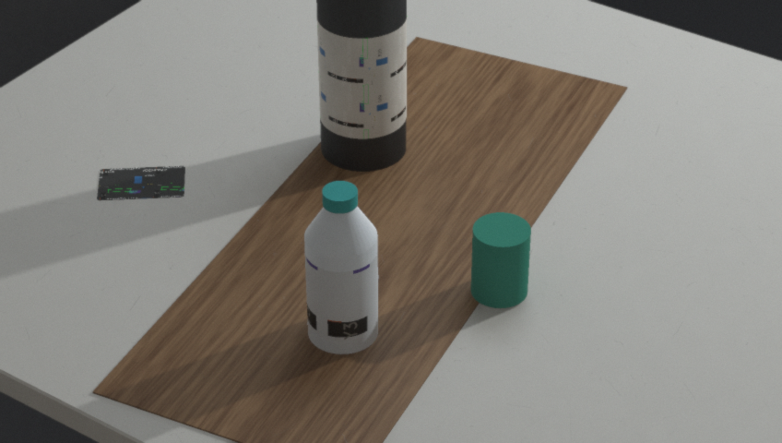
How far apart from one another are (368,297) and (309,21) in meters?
0.586

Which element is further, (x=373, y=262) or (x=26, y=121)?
(x=26, y=121)

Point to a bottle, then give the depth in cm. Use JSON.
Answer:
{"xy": [341, 273], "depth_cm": 150.1}

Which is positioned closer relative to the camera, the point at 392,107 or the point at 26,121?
the point at 392,107

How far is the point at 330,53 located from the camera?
67.43 inches

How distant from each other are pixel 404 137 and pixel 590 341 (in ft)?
1.106

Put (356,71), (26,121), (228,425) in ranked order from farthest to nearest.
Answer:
(26,121) → (356,71) → (228,425)

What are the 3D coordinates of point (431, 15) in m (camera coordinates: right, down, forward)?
(0.046, -0.238, 2.041)

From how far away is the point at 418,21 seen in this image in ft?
6.656

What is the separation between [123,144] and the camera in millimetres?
1826

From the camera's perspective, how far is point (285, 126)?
185.2cm

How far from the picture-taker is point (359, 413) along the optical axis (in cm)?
149.3

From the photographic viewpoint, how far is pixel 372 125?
1749 mm

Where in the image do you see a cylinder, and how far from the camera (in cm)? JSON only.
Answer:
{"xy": [500, 259], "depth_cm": 157.2}

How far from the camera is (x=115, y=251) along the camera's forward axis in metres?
1.678

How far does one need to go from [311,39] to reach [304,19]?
0.045 metres

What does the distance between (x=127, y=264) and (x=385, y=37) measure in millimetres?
328

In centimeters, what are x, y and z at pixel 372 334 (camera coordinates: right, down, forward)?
(-1.7, 10.0, 155.9)

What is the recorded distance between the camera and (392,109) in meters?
1.750
